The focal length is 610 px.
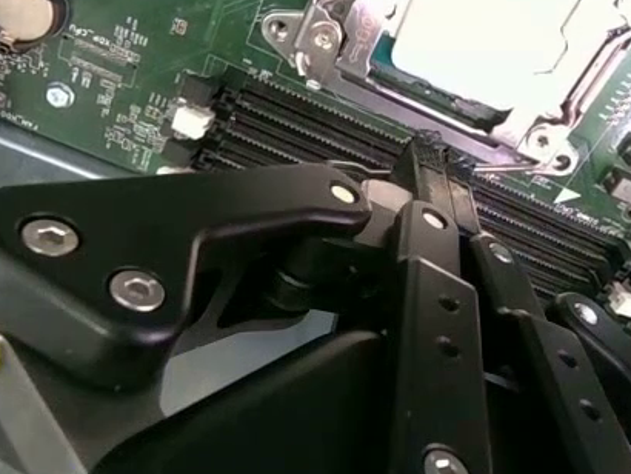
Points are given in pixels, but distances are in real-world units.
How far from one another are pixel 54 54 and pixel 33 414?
0.139 metres

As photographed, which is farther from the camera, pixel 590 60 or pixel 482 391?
pixel 590 60

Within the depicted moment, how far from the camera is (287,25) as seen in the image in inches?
6.62

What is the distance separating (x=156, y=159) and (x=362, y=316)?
0.112 metres

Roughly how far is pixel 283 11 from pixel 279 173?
76mm

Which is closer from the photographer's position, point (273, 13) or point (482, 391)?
point (482, 391)

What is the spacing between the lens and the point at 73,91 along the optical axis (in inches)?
7.38

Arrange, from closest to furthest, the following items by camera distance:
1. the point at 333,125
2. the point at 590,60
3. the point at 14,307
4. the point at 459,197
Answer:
the point at 14,307, the point at 459,197, the point at 590,60, the point at 333,125

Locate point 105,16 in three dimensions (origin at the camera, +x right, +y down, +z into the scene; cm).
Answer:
(-5.8, -6.1, 17.4)

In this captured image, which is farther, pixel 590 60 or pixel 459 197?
pixel 590 60

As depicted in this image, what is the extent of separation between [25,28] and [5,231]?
0.120 meters

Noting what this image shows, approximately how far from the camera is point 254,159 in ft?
0.623

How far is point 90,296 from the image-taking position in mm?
71

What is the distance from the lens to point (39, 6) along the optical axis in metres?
0.168

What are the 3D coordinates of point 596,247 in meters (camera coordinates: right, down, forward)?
(0.094, 0.003, 0.196)

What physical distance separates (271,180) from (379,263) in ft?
0.080

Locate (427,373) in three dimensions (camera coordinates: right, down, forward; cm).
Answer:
(1.4, 1.7, 7.5)

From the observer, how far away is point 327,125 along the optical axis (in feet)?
0.597

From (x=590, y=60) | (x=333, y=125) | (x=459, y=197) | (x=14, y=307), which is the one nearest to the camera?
(x=14, y=307)

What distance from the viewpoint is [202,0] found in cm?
16.8

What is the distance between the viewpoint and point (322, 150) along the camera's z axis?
0.184 metres

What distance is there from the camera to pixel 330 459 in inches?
2.67

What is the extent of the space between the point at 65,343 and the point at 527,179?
0.501 feet
